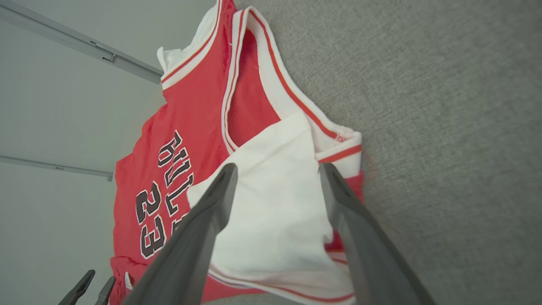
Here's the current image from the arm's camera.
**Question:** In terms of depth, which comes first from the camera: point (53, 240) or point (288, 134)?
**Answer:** Point (288, 134)

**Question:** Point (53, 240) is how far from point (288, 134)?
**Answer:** 1.799 meters

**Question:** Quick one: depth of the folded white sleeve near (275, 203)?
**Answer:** 0.128 meters

